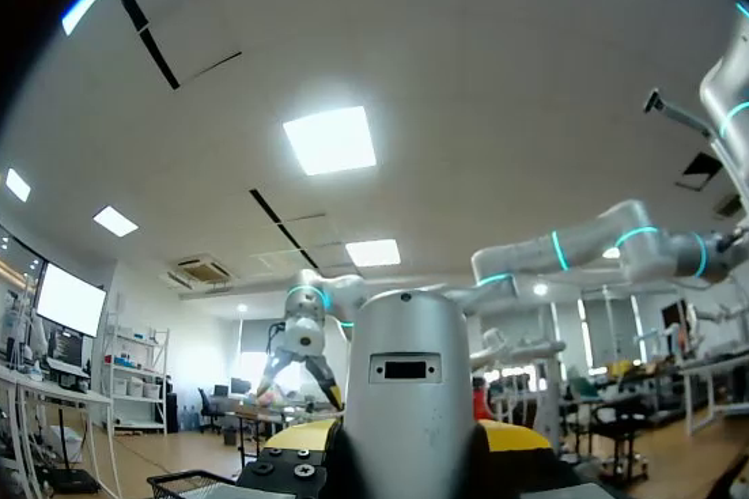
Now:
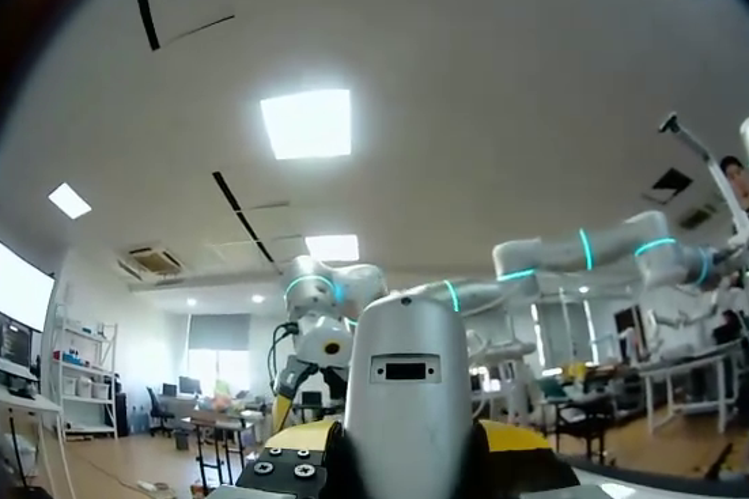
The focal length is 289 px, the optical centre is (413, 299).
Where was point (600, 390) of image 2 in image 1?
[631, 390]
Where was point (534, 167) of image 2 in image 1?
[559, 162]
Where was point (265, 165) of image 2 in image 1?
[297, 180]
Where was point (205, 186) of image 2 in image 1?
[243, 203]
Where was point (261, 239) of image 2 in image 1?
[304, 248]
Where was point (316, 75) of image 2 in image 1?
[329, 96]
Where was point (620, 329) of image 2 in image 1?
[667, 325]
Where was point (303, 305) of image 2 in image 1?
[293, 309]
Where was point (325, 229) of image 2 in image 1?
[364, 235]
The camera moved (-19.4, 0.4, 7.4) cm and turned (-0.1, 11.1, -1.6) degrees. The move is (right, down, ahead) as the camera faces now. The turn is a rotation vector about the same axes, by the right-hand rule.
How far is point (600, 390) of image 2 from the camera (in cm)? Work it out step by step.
In image 1: (631, 390)
Lens distortion: too large to triangulate
Depth ≈ 190.4 cm
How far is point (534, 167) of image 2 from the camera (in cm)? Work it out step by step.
In image 1: (559, 162)
Lens distortion: too large to triangulate
Depth ≈ 222.1 cm
